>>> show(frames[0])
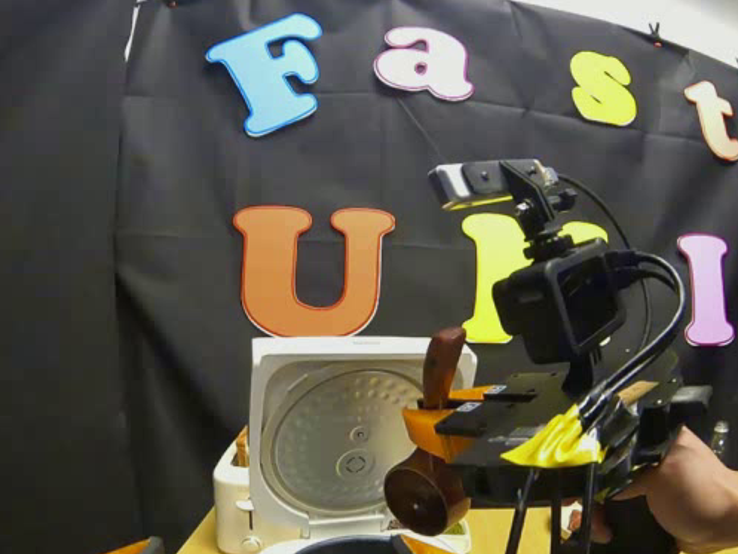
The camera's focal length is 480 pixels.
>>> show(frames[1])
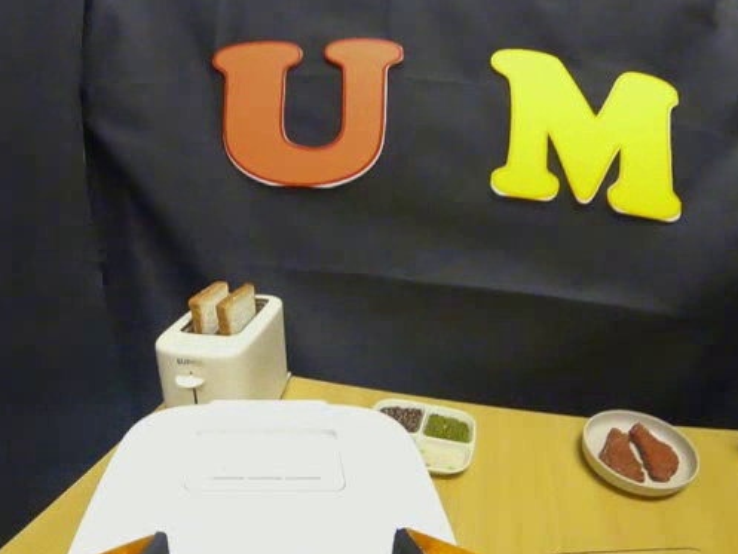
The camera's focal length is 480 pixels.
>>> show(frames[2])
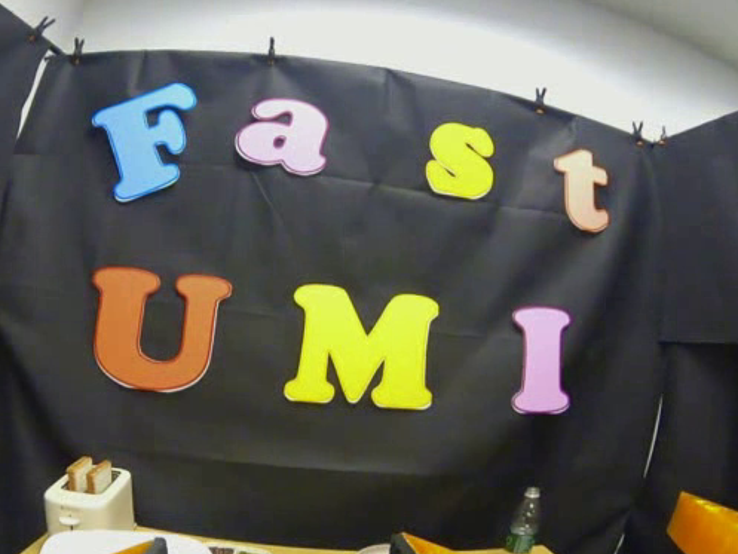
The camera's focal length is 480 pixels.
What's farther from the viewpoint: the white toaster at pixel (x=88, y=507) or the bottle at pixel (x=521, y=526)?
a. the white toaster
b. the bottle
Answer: b
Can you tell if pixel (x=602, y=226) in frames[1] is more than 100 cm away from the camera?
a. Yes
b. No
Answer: b
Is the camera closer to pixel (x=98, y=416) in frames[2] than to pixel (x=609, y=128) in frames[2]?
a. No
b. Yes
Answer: b
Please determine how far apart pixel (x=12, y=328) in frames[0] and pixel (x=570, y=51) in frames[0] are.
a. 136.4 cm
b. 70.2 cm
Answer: a
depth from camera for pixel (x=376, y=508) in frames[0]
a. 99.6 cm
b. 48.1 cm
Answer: b
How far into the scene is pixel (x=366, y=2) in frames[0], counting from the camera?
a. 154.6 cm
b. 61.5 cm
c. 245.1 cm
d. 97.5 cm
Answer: d
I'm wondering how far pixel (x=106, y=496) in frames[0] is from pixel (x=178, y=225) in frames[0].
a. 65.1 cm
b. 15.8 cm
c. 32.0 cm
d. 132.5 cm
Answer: a
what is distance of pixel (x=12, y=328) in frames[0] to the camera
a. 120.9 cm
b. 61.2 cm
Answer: b
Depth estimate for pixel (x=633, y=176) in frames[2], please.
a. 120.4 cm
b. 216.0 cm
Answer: a
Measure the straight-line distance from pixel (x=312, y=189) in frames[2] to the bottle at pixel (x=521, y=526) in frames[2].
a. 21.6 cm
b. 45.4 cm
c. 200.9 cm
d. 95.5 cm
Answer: d
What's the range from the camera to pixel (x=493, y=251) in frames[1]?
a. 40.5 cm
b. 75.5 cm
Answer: b
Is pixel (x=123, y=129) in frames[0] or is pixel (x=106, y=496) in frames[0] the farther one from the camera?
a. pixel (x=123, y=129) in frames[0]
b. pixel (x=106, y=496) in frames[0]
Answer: a
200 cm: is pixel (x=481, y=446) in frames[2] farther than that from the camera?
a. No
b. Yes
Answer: a
